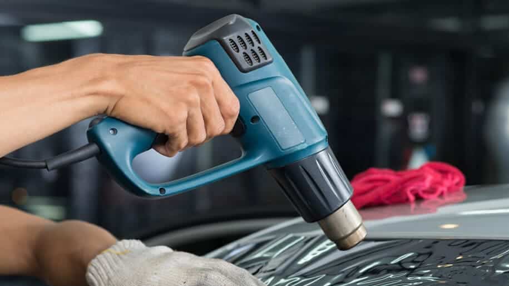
the heat gun nozzle @ column 344, row 227 camera range = 101.1 centimeters
camera-nearest of the pink microfiber cloth @ column 405, row 185 and the gray plastic housing @ column 234, row 42 = the gray plastic housing
the heat gun handle @ column 142, row 141 camera depth = 95.0 centimeters
lens-to-pixel column 286, row 116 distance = 100.5 centimeters
pixel column 151, row 90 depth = 92.8 centimeters
pixel column 206, row 92 z-depth = 94.6 centimeters
depth of pixel column 31, row 115 = 90.5 centimeters
Euclidean the pink microfiber cloth @ column 405, row 185–the gray plastic housing @ column 234, row 42 = 30.6 centimeters
